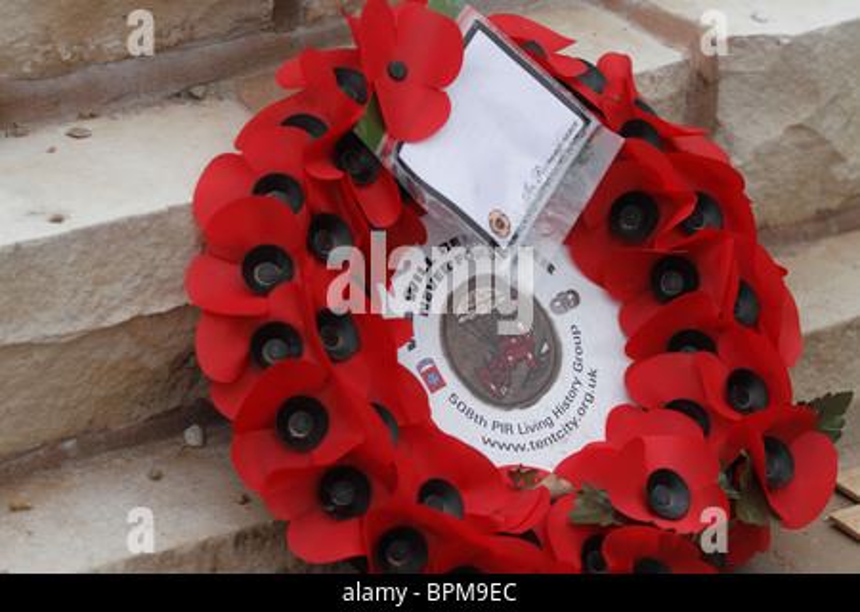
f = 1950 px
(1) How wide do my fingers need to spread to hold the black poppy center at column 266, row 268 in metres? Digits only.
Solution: 0.03
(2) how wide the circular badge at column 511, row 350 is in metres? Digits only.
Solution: 0.16
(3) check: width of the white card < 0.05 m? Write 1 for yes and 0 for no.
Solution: 0
